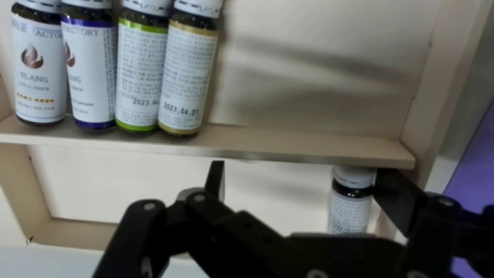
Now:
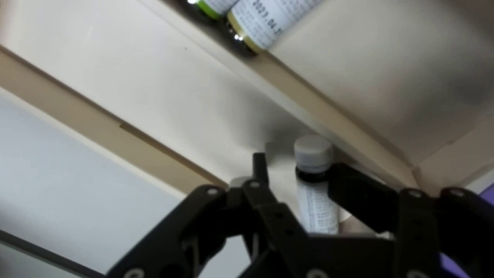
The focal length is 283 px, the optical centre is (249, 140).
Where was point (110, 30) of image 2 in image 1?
[84, 173]
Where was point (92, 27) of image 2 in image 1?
[72, 175]
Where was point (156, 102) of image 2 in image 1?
hidden
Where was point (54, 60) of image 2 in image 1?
[56, 203]
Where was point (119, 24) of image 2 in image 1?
[88, 167]
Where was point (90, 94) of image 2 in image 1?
[88, 218]
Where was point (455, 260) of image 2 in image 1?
on the gripper
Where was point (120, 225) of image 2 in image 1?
out of view
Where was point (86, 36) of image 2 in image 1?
[70, 182]
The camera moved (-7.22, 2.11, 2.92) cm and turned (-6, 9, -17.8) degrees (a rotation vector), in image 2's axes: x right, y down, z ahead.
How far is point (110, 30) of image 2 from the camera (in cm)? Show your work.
In image 1: (84, 173)
Lens distortion: small
Without the rotation = (84, 173) rotated by (6, -9, 17.8) degrees = (20, 80)
Disparity in x = 20 - 110 = -90 px
Pixels from centre = 20 - 249 = -229 px
Depth = (focal length * move right - pixels from centre * move ahead) / disparity = (283 * (-7.22) - (-229) * 2.92) / (-90) = (-2043.26 - (-668.68)) / (-90) = -1374.58 / (-90) = 15.3 cm
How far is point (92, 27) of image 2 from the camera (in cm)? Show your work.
In image 1: (72, 175)
Lens distortion: small
Without the rotation = (72, 175) rotated by (6, -9, 17.8) degrees = (5, 78)
Disparity in x = 5 - 92 = -87 px
Pixels from centre = 5 - 249 = -244 px
Depth = (focal length * move right - pixels from centre * move ahead) / disparity = (283 * (-7.22) - (-244) * 2.92) / (-87) = (-2043.26 - (-712.48)) / (-87) = -1330.78 / (-87) = 15.3 cm
